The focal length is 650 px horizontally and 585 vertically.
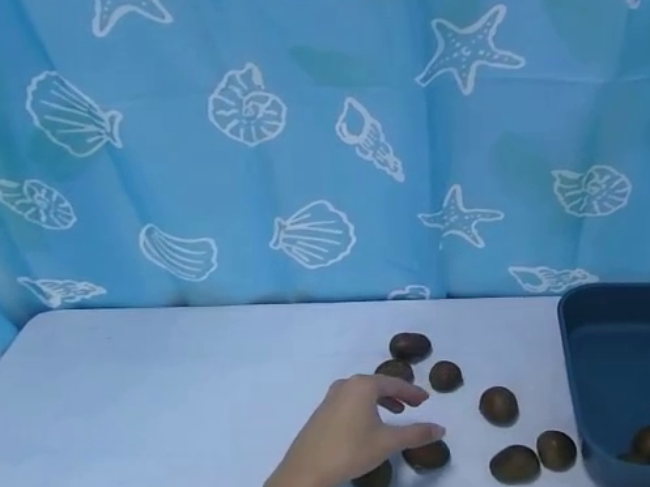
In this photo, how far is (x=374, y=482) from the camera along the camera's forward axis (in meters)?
0.567

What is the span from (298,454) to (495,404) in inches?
8.62

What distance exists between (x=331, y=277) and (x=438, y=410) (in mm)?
232

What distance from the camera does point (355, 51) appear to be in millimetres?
590

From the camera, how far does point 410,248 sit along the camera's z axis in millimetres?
734

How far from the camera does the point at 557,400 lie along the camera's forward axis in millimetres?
628

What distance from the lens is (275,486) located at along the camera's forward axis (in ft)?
1.577

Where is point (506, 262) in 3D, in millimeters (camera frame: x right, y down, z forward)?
(210, 24, 731)

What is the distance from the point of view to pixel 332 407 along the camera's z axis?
1.694 ft

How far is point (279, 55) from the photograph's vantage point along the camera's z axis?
2.026 feet

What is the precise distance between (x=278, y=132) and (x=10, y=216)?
33.2 centimetres

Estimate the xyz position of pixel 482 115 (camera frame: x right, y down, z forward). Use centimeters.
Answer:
(15.5, -13.9, 62.4)

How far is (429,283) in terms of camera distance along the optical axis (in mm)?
764

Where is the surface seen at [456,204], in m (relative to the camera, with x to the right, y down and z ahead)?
(0.143, -0.046, 0.691)

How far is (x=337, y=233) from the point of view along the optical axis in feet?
2.437
